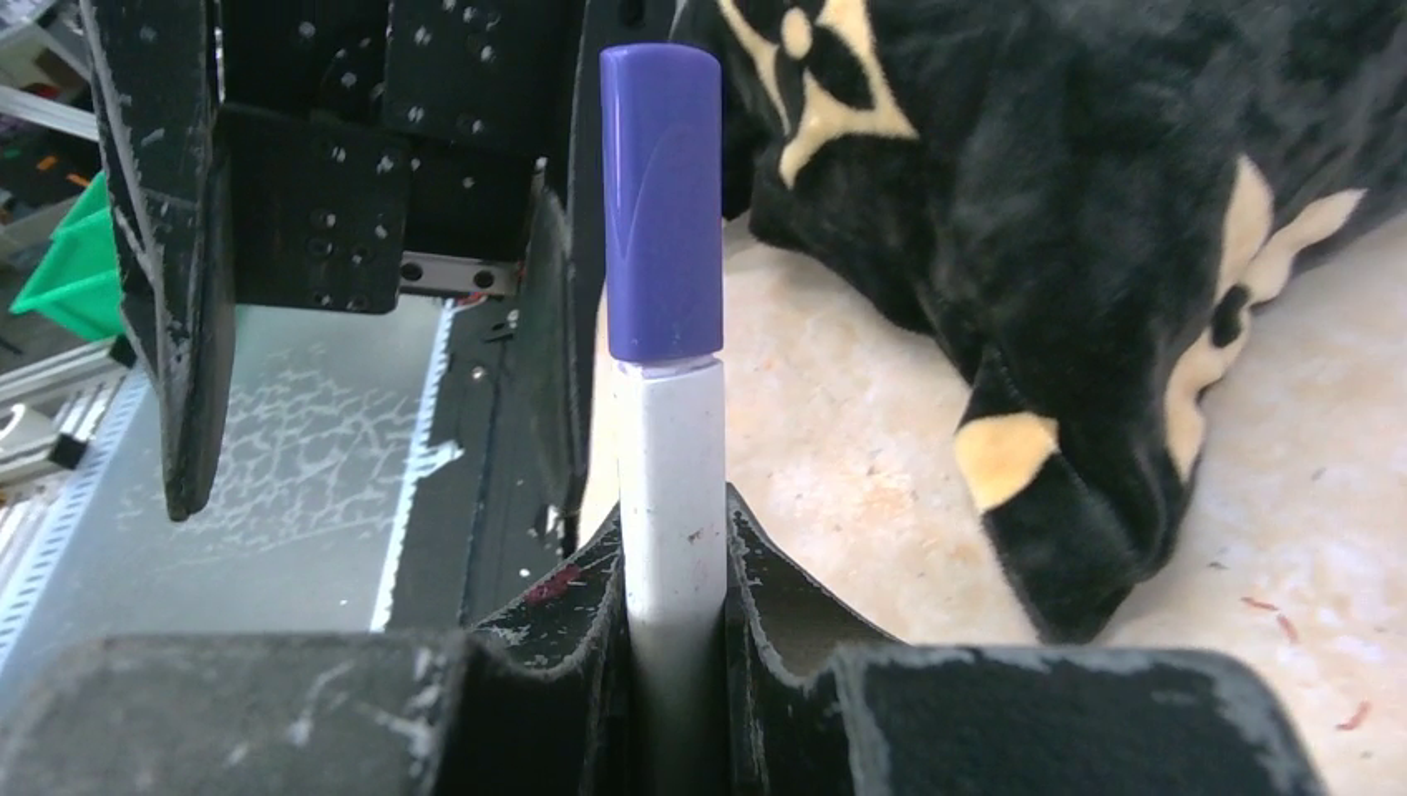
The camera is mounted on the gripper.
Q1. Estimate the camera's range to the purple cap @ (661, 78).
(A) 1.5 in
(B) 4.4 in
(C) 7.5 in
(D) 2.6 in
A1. D

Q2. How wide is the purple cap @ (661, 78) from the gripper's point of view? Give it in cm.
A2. 1.1 cm

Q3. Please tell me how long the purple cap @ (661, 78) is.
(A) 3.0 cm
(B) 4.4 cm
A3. A

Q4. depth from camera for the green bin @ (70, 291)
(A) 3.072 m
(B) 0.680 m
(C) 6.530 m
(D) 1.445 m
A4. B

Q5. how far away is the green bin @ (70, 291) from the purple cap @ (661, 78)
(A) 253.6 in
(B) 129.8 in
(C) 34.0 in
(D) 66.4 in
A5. C

